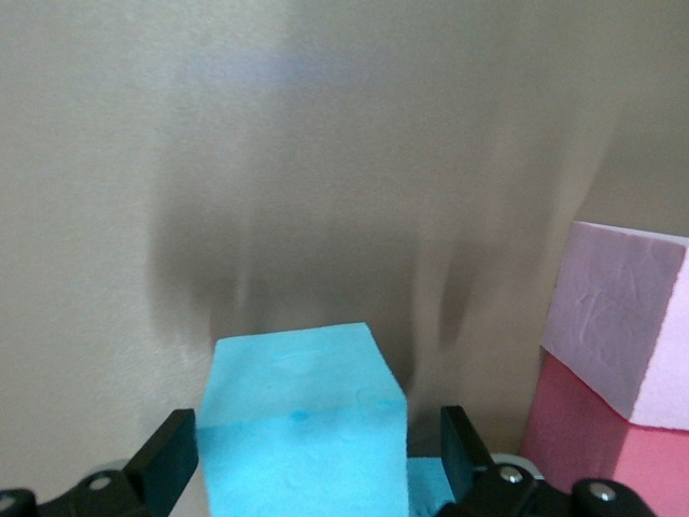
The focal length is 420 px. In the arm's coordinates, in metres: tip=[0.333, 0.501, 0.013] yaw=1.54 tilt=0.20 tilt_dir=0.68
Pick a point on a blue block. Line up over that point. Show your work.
Blue block: pixel (307, 432)
Spot straight below the gripper: (319, 411)
Offset right in the picture: about -0.006 m
Offset up in the picture: about 0.023 m (measured in the arm's xy plane; from this camera angle, the point appears below the landing spot)
Picture right, in the arm's axes = (cos(yaw), sin(yaw)) = (cos(1.54), sin(1.54)) = (0.031, 1.000)
Picture up, in the arm's axes = (-sin(yaw), cos(yaw)) = (-1.000, 0.031)
Move = offset right * picture right + offset up * picture up = -0.006 * (0.031, 1.000) + 0.023 * (-1.000, 0.031) = (-0.023, -0.005) m
Goal = tip + move = (0.333, 0.501) + (-0.023, -0.005) = (0.310, 0.496) m
Length of the move = sqrt((-0.023)^2 + (-0.005)^2) = 0.024 m
Already lined up (within 0.02 m)? 0.024 >= 0.02, so no
